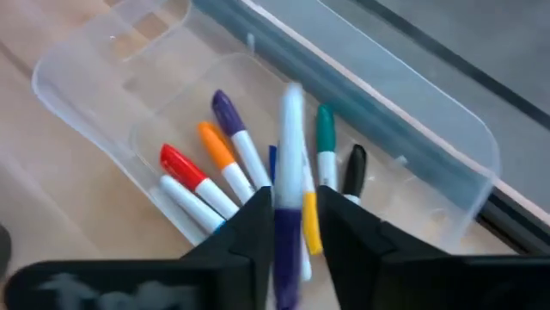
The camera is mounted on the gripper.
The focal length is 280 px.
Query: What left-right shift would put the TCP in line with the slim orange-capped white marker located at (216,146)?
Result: left 5.0 cm
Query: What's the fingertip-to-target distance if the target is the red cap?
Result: approximately 11.2 cm
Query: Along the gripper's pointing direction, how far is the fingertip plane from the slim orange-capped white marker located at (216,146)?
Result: approximately 9.1 cm
